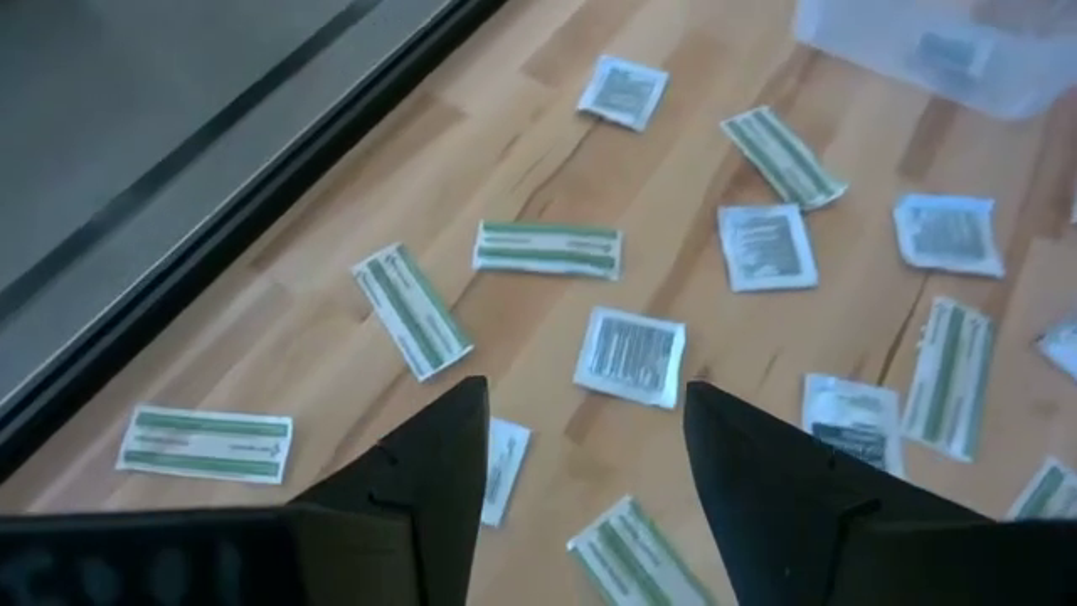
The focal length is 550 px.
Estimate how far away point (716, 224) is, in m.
0.341
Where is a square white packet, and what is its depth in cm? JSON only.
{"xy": [761, 229], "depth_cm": 33.6}
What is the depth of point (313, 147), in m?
0.355
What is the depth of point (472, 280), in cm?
32.8
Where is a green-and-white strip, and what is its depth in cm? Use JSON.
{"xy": [431, 339], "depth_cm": 31.1}
